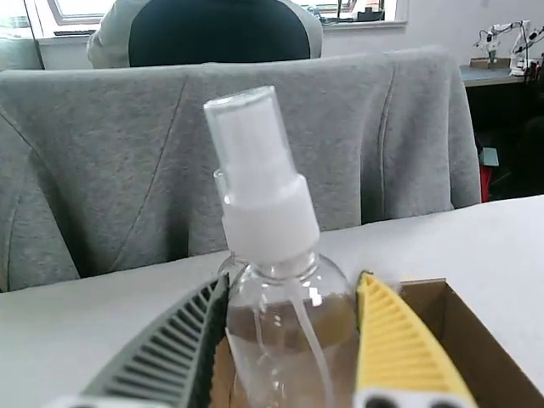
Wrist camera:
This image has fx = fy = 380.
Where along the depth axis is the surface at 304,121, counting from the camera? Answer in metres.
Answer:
roughly 0.400 metres
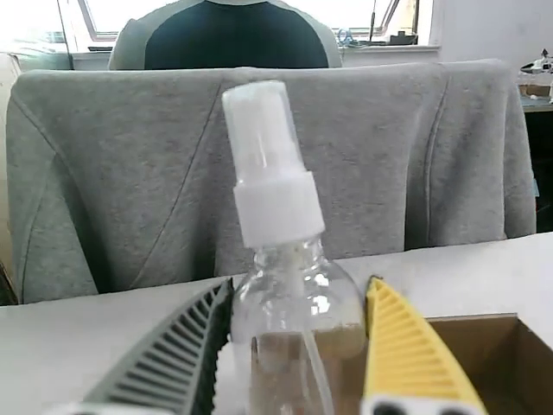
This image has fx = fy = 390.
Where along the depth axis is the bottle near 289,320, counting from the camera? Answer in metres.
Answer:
roughly 0.105 metres
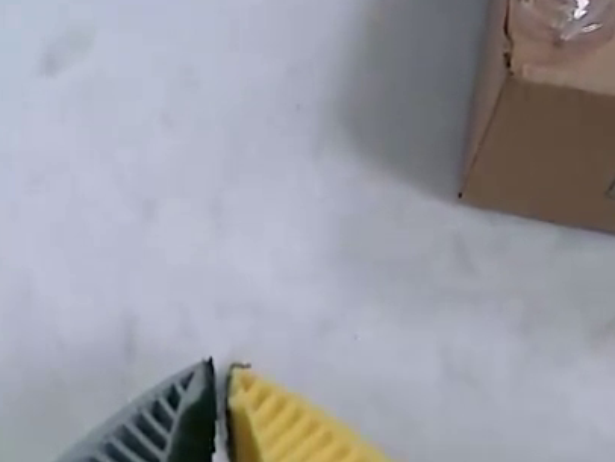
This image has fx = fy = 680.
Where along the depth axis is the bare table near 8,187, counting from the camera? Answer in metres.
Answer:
roughly 0.192 metres
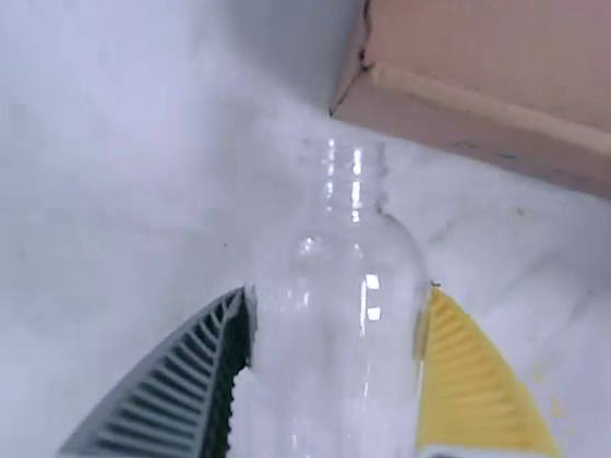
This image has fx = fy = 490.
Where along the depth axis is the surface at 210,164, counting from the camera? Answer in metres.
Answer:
roughly 0.150 metres
